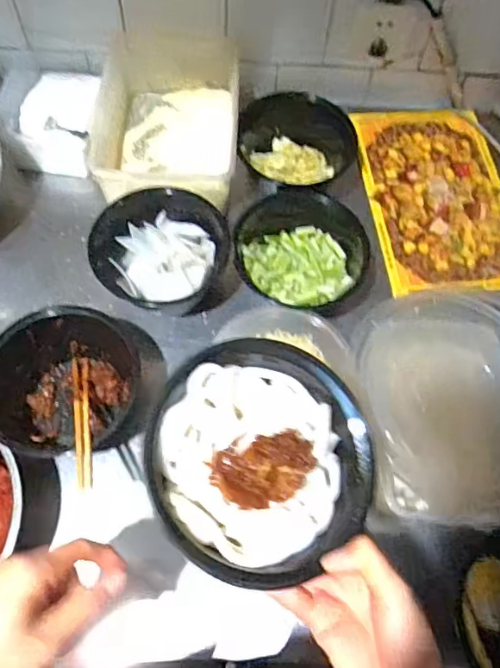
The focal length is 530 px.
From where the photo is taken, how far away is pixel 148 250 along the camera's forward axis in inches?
27.10

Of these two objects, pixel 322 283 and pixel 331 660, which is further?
pixel 322 283

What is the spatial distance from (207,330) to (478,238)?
1.411ft

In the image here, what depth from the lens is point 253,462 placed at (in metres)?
0.371

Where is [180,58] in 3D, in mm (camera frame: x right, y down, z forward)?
(-109, -432, 831)

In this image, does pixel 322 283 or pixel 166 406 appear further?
pixel 322 283

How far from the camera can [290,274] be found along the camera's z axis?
2.279 ft

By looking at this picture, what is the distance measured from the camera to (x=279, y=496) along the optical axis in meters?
0.375

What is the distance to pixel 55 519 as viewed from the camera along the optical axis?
0.603m

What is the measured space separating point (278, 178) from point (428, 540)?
518 millimetres

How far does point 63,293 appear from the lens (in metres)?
0.709

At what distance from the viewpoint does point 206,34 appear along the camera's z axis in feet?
2.646

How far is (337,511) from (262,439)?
87mm

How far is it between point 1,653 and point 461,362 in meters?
0.526

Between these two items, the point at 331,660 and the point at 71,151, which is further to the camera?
the point at 71,151

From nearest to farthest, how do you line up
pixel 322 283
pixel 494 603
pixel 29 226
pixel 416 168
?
pixel 494 603
pixel 322 283
pixel 29 226
pixel 416 168

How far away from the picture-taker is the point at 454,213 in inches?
31.90

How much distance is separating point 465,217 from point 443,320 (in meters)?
0.264

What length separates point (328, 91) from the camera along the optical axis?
0.878m

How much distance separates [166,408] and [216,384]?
4.0cm

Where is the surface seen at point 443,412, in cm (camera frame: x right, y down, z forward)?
(22.8, 9.3, 62.3)

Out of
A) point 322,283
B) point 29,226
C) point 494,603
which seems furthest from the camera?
point 29,226

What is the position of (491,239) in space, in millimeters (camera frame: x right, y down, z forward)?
(362, -141, 793)
